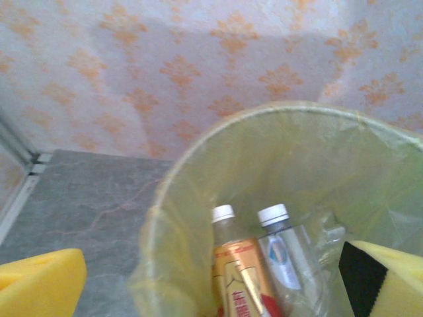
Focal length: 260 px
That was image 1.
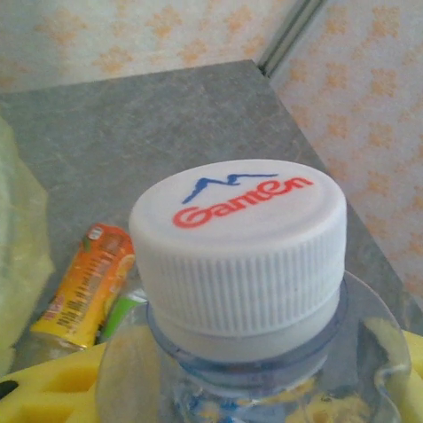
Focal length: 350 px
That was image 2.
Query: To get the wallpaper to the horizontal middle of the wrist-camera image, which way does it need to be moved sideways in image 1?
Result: right
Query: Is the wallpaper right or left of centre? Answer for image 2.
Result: right
